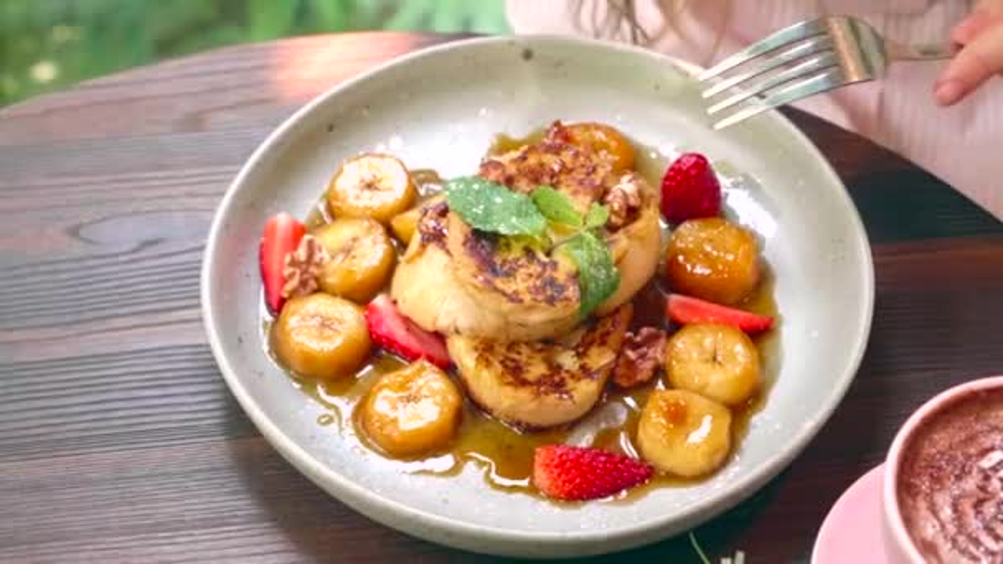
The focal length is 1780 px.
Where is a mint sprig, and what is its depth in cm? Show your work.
Pixel: (533, 225)
Opposite edges: (454, 178), (619, 272)
Span in pixels = √((619 − 454)² + (272 − 178)²) = 190 px
Actual span ≈ 7.0 cm
Depth = focal length × actual span / span in pixels = 1780 × 7.0 / 190 = 65.6 cm
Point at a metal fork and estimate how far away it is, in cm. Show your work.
Pixel: (804, 66)
Opposite edges: (705, 93), (952, 47)
Span in pixels = √((952 − 705)² + (93 − 47)²) = 251 px
Actual span ≈ 10.0 cm
Depth = focal length × actual span / span in pixels = 1780 × 10.0 / 251 = 70.9 cm
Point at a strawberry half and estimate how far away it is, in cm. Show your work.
Pixel: (584, 472)
Opposite edges: (533, 470), (650, 475)
Span in pixels = √((650 − 533)² + (475 − 470)²) = 117 px
Actual span ≈ 4.1 cm
Depth = focal length × actual span / span in pixels = 1780 × 4.1 / 117 = 62.4 cm
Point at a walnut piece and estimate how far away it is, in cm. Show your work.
Pixel: (304, 267)
Opposite edges: (289, 297), (315, 238)
Span in pixels = √((315 − 289)² + (297 − 238)²) = 64 px
Actual span ≈ 2.5 cm
Depth = focal length × actual span / span in pixels = 1780 × 2.5 / 64 = 69.5 cm
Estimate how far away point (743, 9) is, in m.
0.834
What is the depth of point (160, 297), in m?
0.704
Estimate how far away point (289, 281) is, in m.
0.689
